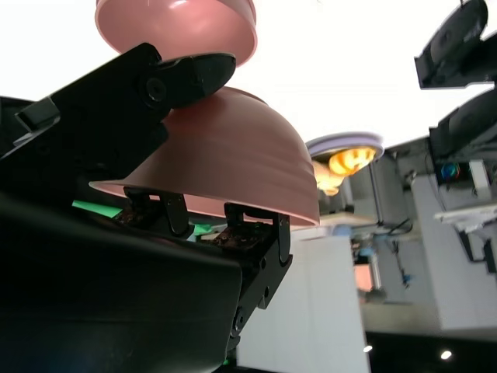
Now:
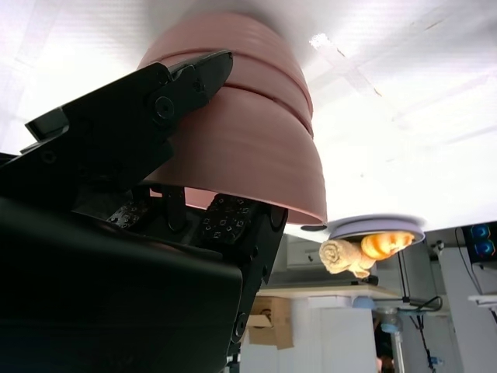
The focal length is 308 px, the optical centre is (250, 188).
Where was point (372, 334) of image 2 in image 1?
[350, 257]
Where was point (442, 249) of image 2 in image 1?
[414, 178]
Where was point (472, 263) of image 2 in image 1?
[439, 187]
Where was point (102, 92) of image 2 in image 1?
on the gripper
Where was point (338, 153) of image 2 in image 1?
[296, 69]
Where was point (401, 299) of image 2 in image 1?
[376, 224]
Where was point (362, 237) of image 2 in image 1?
[329, 156]
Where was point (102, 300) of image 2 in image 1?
on the gripper
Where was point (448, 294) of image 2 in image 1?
[419, 218]
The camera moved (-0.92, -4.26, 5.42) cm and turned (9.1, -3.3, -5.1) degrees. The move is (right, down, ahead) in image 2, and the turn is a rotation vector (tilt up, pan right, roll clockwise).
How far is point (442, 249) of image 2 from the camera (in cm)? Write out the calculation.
Match in image 1: (414, 178)
Lens distortion: small
Without the rotation = (414, 178) rotated by (-9.1, 3.3, 5.1) degrees = (438, 244)
Disparity in y = 244 - 249 = -5 px, too small to triangulate
Depth ≈ 261.2 cm
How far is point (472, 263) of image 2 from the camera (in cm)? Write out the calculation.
Match in image 1: (439, 187)
Lens distortion: small
Without the rotation = (439, 187) rotated by (-9.1, 3.3, 5.1) degrees = (465, 256)
Disparity in x = 465 - 472 = -7 px, too small to triangulate
Depth ≈ 178.0 cm
